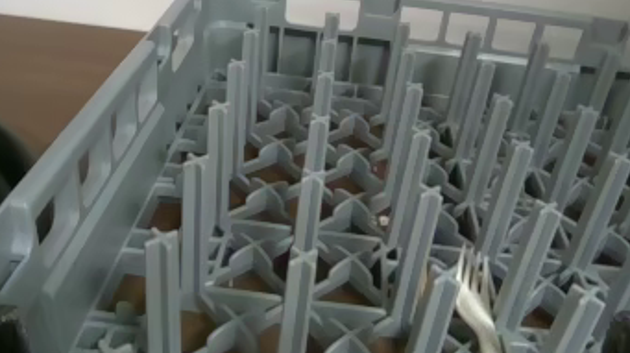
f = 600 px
From the jaws, how far left or right is the fork?
right by 8.0 centimetres
how far forward along the gripper's pointing direction is the fork relative to the finger tips
16.8 centimetres
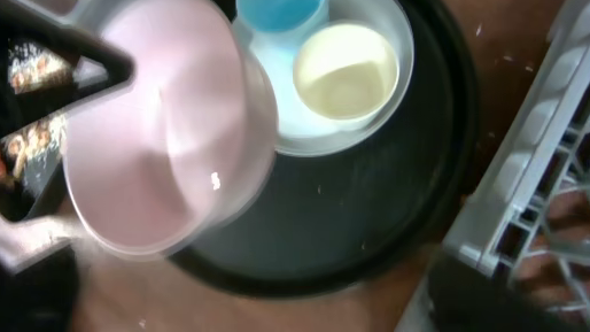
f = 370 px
From the jaws, how far left or right is the plate at 364,4?
right by 10.7 centimetres
how far forward along the gripper's pointing direction is the plate at 364,4 relative to the finger tips
31.0 centimetres
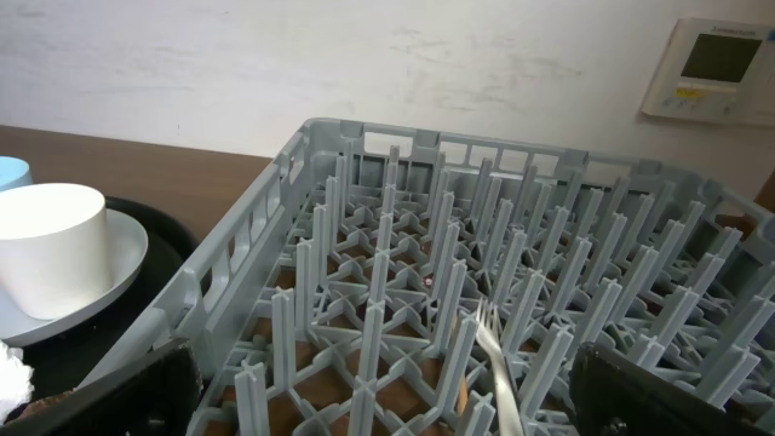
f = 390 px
From the jaws, how far left or right is the round black tray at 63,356?
left by 22.5 centimetres
how far forward along the gripper's pointing direction is the pale plate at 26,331 relative to the finger tips
13.2 centimetres
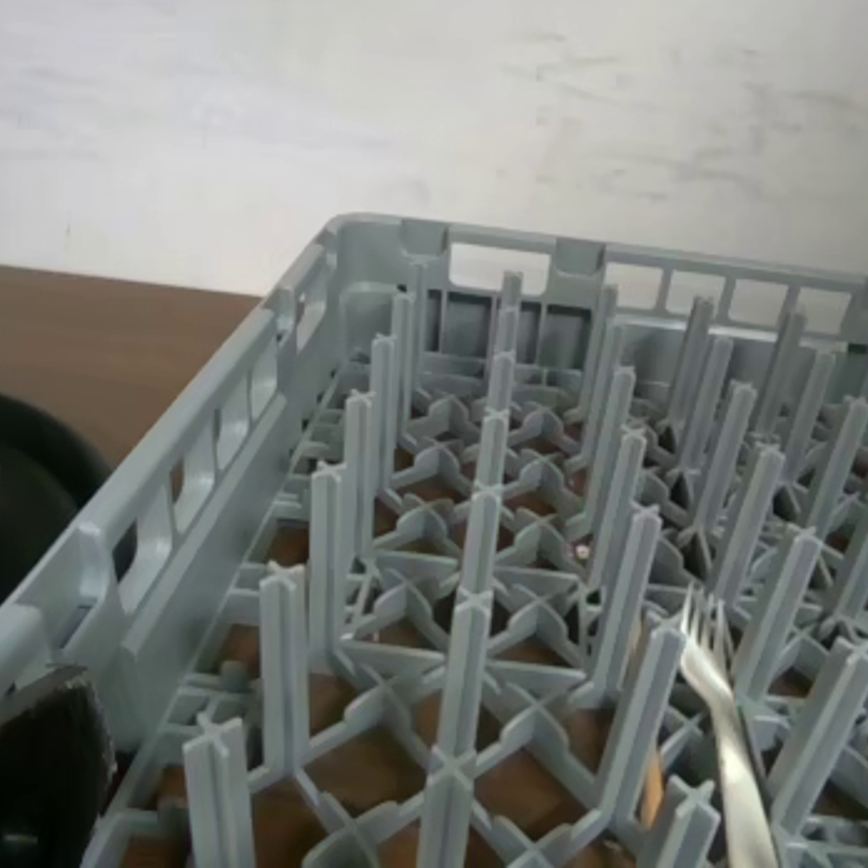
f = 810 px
From the jaws, how far left or right is the fork?
right by 8.7 centimetres
how far forward along the gripper's pointing direction is the fork relative to the finger tips
19.6 centimetres
